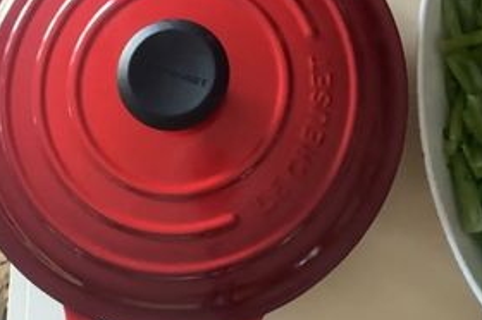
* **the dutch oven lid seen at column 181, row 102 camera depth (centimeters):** 90.4
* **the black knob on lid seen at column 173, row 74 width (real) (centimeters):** 5.9
